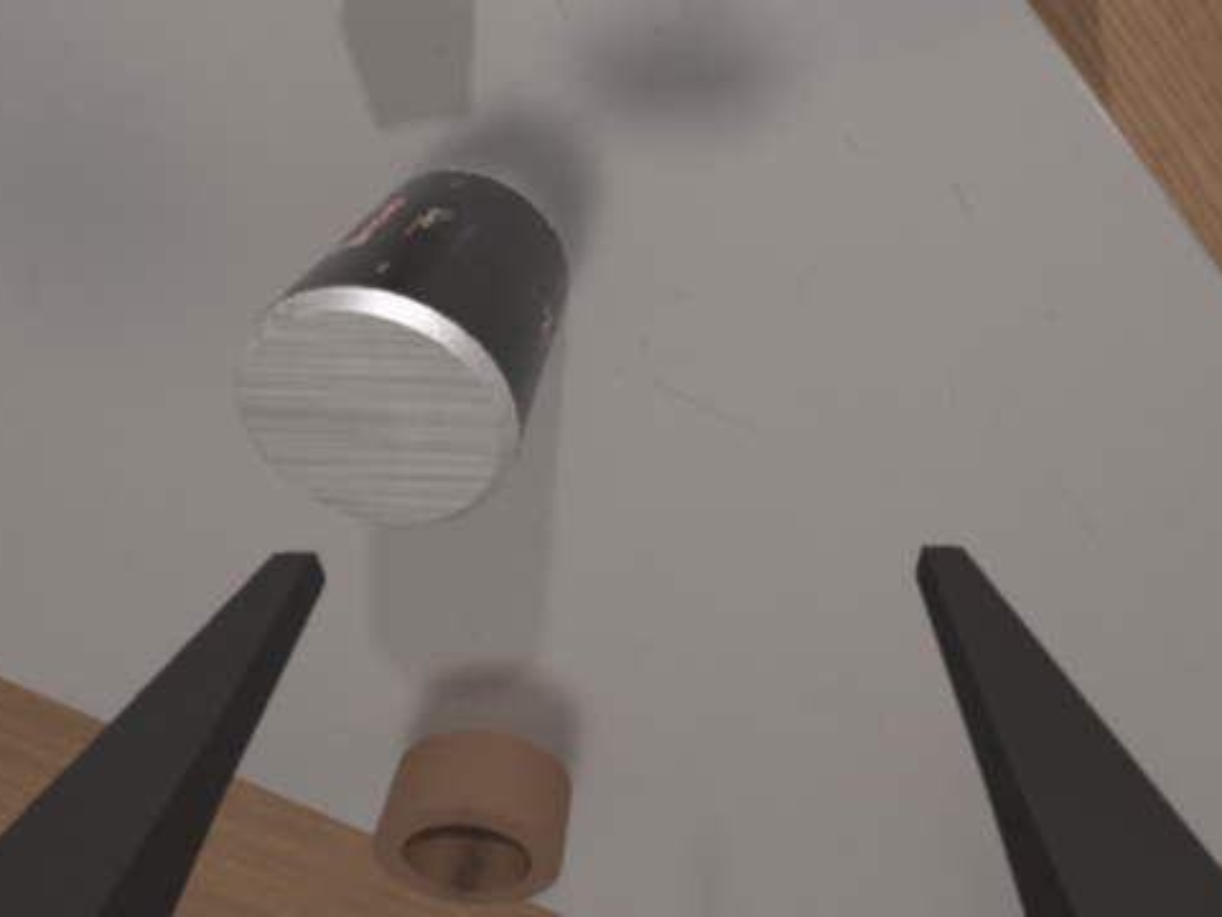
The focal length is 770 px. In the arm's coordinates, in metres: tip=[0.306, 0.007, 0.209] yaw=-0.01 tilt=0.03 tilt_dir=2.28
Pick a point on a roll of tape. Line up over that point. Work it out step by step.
Roll of tape: at (484, 796)
Spot straight below the gripper: (659, 202)
Error right in the image ≈ -0.104 m
Error up in the image ≈ -0.312 m
Image right, in the arm's axes = (cos(yaw), sin(yaw)) = (cos(-0.01), sin(-0.01)) = (1.000, -0.010)
Image up, in the arm's axes = (-sin(yaw), cos(yaw)) = (0.010, 1.000)
Move = error right · image right + error up · image up = -0.104 · (1.000, -0.010) + (-0.312) · (0.010, 1.000) = (-0.107, -0.311) m
New position = tip + move = (0.306, 0.007) + (-0.107, -0.311) = (0.199, -0.304) m
Distance to move = √((-0.107)² + (-0.311)²) = 0.329 m
Lined up already (within 0.02 m)? 0.329 ≥ 0.02, so no
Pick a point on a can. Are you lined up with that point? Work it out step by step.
Can: at (408, 352)
Spot straight below the gripper: (659, 202)
Error right in the image ≈ -0.058 m
Error up in the image ≈ -0.003 m
Image right, in the arm's axes = (cos(yaw), sin(yaw)) = (cos(-0.01), sin(-0.01)) = (1.000, -0.010)
Image up, in the arm's axes = (-sin(yaw), cos(yaw)) = (0.010, 1.000)
Move = error right · image right + error up · image up = -0.058 · (1.000, -0.010) + (-0.003) · (0.010, 1.000) = (-0.058, -0.002) m
New position = tip + move = (0.306, 0.007) + (-0.058, -0.002) = (0.248, 0.005) m
Distance to move = √((-0.058)² + (-0.002)²) = 0.058 m
Lined up (within 0.02 m)? 0.058 ≥ 0.02, so no
